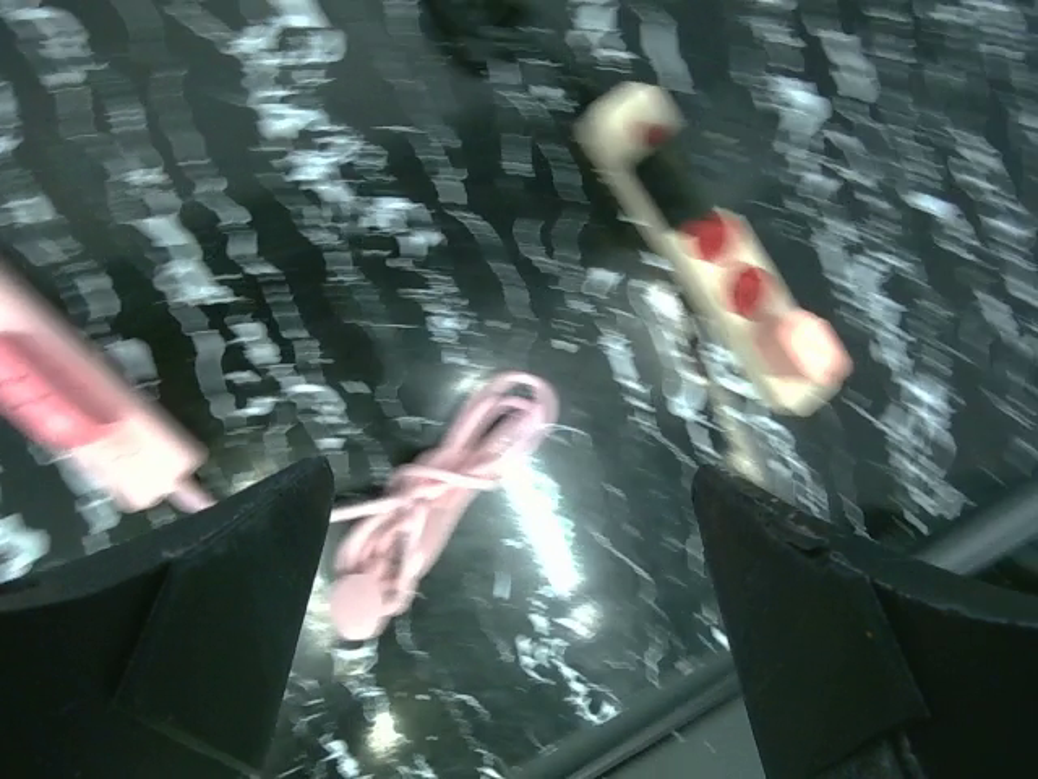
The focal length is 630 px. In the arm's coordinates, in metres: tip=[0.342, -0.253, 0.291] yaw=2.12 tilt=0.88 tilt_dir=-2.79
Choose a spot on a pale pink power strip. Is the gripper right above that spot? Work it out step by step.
Pale pink power strip: at (62, 396)
Where the gripper would land: (418, 421)
Offset right in the image ≈ -0.193 m
Offset up in the image ≈ 0.014 m
Image right, in the arm's axes = (cos(yaw), sin(yaw)) = (cos(2.12), sin(2.12)) = (-0.522, 0.853)
Image up, in the arm's axes = (-sin(yaw), cos(yaw)) = (-0.853, -0.522)
Move = offset right * image right + offset up * image up = -0.193 * (-0.522, 0.853) + 0.014 * (-0.853, -0.522) = (0.089, -0.172) m
Target = tip + move = (0.342, -0.253) + (0.089, -0.172) = (0.431, -0.425) m
Distance to move = sqrt(0.089^2 + (-0.172)^2) = 0.194 m
Lined up (within 0.02 m)? 0.194 >= 0.02, so no
